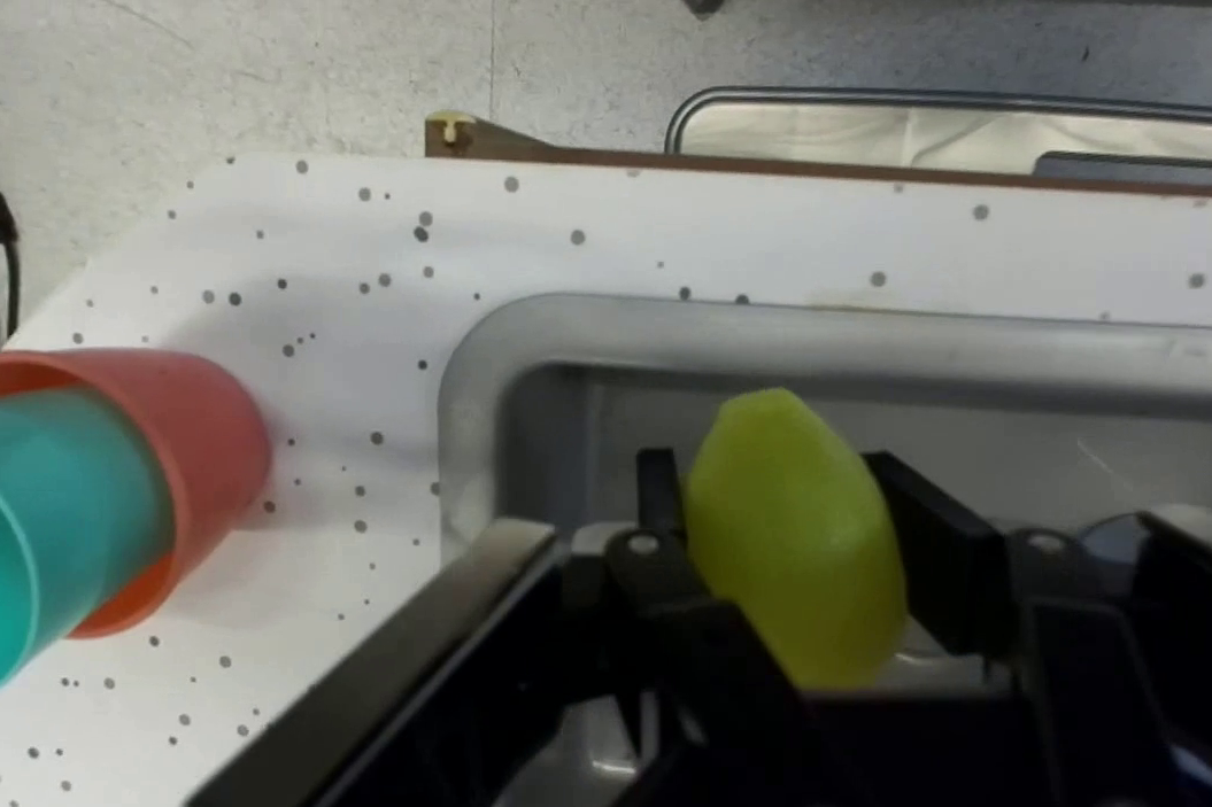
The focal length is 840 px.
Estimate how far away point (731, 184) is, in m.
0.171
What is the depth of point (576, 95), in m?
0.710
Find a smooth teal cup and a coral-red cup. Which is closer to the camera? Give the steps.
Smooth teal cup: at (36, 502), depth ~ 13.7 cm
Coral-red cup: at (184, 401), depth ~ 17.1 cm
Compare the depths: 13.7 < 17.1
Closer: smooth teal cup
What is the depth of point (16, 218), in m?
0.798
